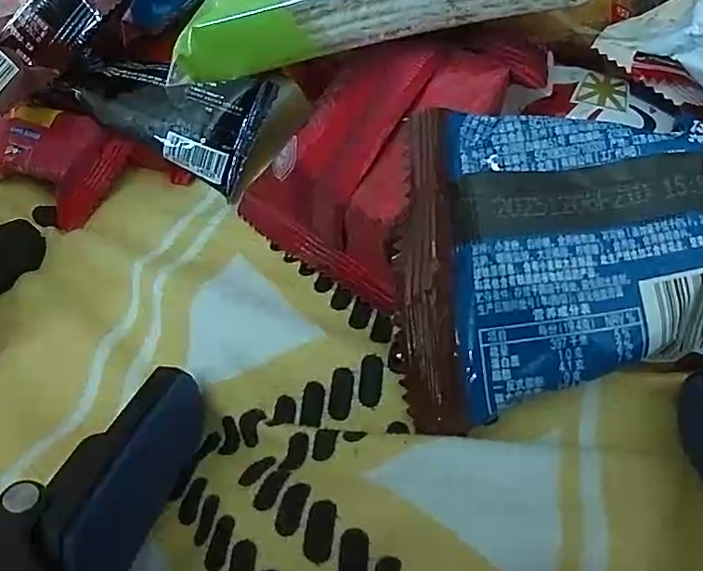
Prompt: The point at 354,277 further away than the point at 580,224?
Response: yep

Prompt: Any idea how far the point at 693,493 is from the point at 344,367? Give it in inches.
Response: 3

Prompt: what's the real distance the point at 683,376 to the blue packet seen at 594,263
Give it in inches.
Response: 1

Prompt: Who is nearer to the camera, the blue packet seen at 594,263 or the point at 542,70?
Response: blue packet seen at 594,263

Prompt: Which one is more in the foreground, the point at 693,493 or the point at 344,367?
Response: point at 693,493

